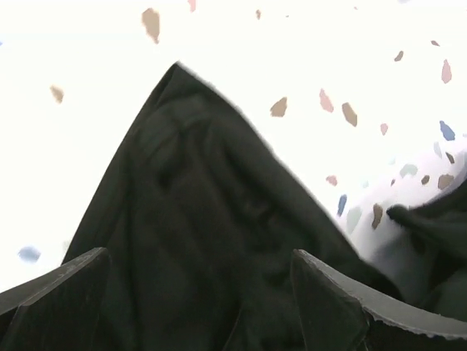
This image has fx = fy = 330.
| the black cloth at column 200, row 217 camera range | 197 millimeters |
